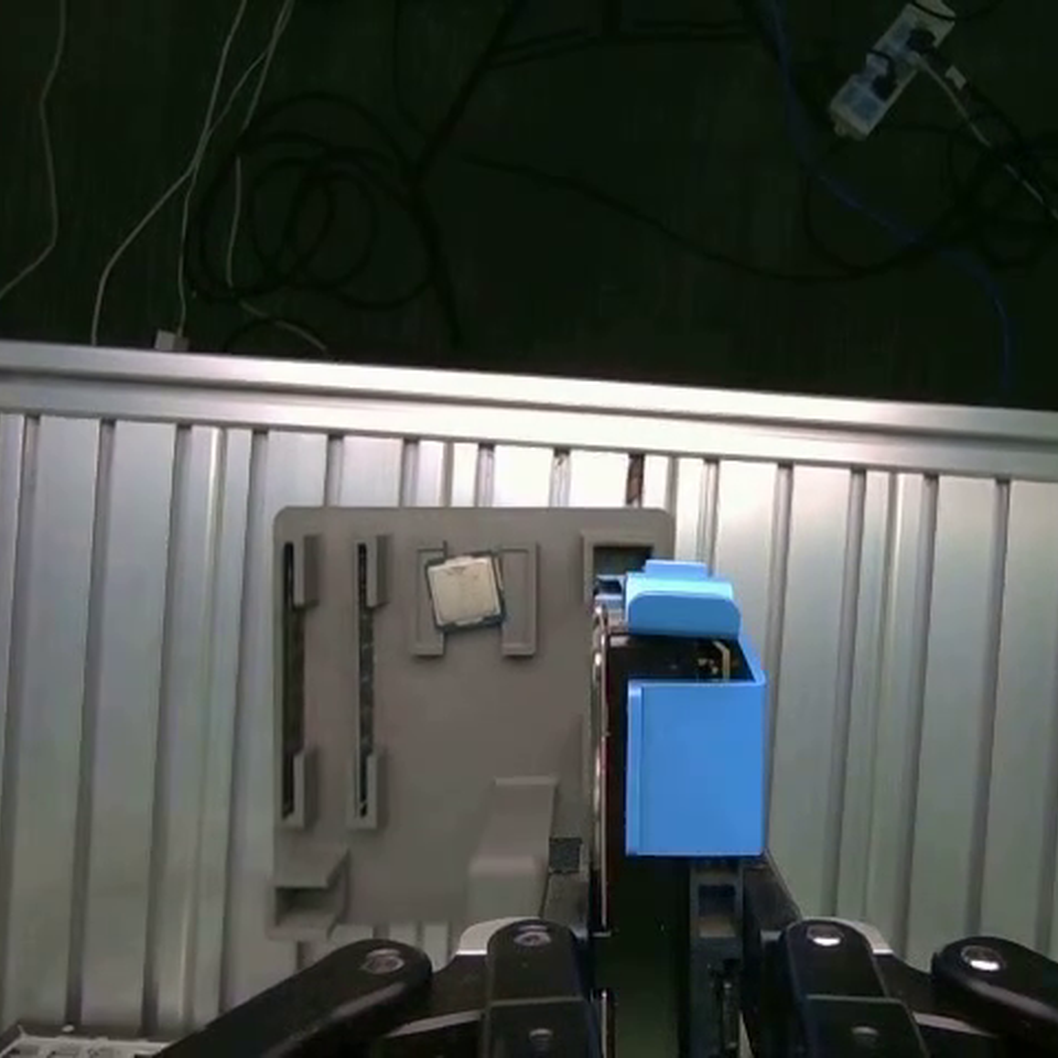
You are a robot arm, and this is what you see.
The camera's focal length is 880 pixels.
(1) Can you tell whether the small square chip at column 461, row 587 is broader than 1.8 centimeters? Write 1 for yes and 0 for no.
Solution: 1
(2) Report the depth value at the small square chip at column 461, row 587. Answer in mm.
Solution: 438 millimeters.
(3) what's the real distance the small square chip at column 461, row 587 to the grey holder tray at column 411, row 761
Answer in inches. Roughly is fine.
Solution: 4 inches.
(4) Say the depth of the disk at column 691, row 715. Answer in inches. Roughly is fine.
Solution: 5 inches.
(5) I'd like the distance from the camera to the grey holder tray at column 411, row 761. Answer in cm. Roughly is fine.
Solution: 45 centimeters.
